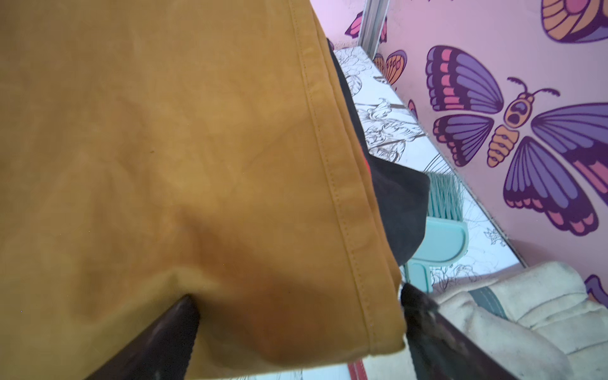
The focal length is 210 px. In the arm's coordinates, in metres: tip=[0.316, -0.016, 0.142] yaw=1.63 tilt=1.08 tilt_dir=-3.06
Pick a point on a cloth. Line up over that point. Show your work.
Cloth: pixel (184, 176)
Where the gripper would land: (304, 329)
Offset right in the image ≈ -0.055 m
Offset up in the image ≈ 0.050 m
Image right, in the arm's axes = (cos(yaw), sin(yaw)) = (cos(1.63), sin(1.63)) = (-0.059, 0.998)
Image up, in the arm's axes = (-sin(yaw), cos(yaw)) = (-0.998, -0.059)
Move = offset right · image right + offset up · image up = -0.055 · (-0.059, 0.998) + 0.050 · (-0.998, -0.059) = (-0.047, -0.058) m
Goal = tip + move = (0.316, -0.016) + (-0.047, -0.058) = (0.269, -0.074) m
Length of the move = √((-0.047)² + (-0.058)²) = 0.075 m
Lined up before the move (within 0.02 m)? 0.075 ≥ 0.02, so no
